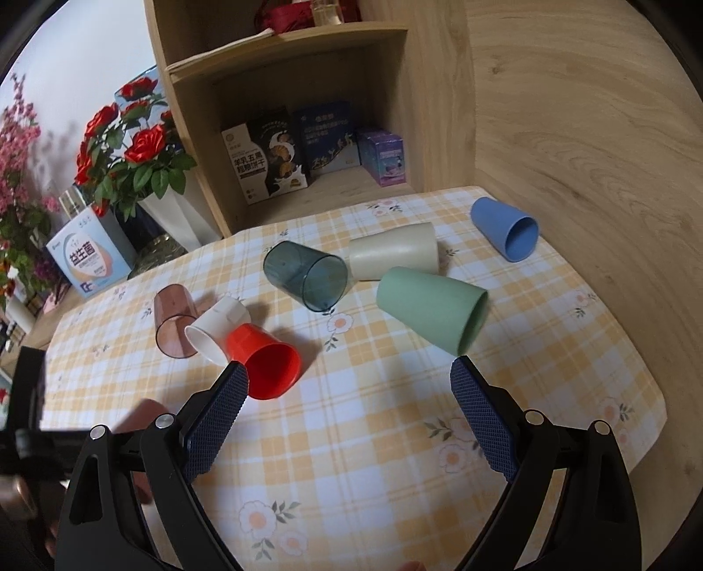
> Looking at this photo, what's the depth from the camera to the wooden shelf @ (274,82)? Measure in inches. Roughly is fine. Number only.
22
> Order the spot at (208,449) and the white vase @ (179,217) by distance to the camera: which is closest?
spot at (208,449)
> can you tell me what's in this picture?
a gripper reaches over a table with a checked floral cloth and a bunch of cups lying on their sides, with flowers and a wooden shelf of boxes behind.
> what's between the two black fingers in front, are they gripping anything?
no, they're open and empty
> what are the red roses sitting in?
a white vase
